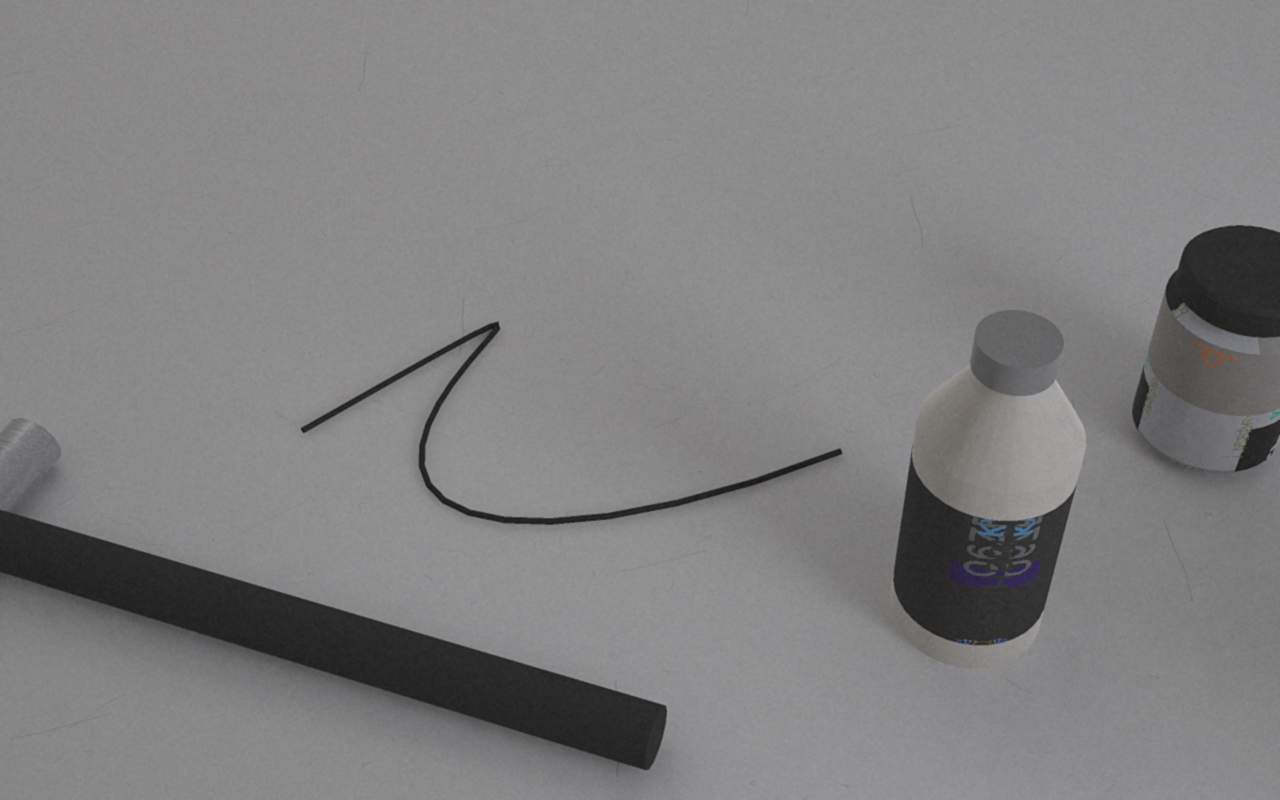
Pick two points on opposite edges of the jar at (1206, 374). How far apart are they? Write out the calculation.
Physical size ≈ 10.5 cm
Opposite edges: (1206, 231), (1206, 471)
Size in the image = 471 − 231 = 240 px
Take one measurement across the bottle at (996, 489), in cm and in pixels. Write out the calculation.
Physical size ≈ 5.9 cm
Opposite edges: (909, 468), (1070, 508)
Size in the image = √((1070 − 909)² + (508 − 468)²) = 166 px
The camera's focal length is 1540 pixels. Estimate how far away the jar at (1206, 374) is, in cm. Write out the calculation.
Distance from the camera = focal length × physical size / size in the image = 1540 × 10.5 / 240 = 67.4 cm
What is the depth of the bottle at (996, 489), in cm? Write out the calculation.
Distance from the camera = focal length × physical size / size in the image = 1540 × 5.9 / 166 = 54.7 cm
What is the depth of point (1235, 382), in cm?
63.6
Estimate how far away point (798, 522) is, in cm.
66.5
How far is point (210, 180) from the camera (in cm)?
85.4
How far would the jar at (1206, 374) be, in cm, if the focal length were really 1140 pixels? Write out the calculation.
Distance from the camera = focal length × physical size / size in the image = 1140 × 10.5 / 240 = 49.9 cm
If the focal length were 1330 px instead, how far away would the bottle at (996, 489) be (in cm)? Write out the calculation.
Distance from the camera = focal length × physical size / size in the image = 1330 × 5.9 / 166 = 47.3 cm
